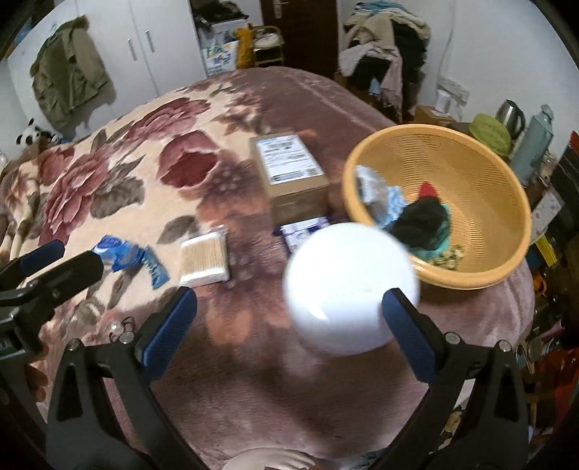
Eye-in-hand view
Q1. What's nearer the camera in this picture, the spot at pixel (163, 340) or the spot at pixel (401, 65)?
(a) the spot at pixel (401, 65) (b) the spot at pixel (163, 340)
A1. b

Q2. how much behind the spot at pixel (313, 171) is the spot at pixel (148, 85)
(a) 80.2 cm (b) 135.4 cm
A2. a

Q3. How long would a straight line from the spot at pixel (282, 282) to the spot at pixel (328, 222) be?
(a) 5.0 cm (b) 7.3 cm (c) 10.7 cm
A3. c

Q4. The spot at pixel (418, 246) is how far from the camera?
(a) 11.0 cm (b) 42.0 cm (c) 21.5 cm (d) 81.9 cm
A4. c

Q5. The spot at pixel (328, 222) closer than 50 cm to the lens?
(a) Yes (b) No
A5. a

